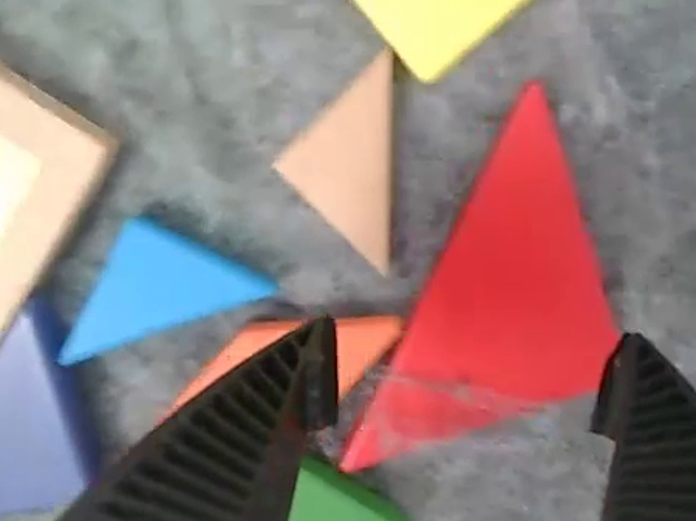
[INFO] depth of point 376,385: 16.1 cm
[INFO] the red triangle at pixel 517,269 depth (from camera): 15.3 cm
[INFO] spatial distance the red triangle at pixel 517,269 to the tan triangle at pixel 351,164: 4.4 cm
[INFO] closer to camera (point 610,40 vs point 551,476): point 610,40
[INFO] camera range to point 384,31: 13.9 cm
[INFO] the tan triangle at pixel 351,164 depth estimate: 14.7 cm
[INFO] point 183,138 camera depth: 15.2 cm
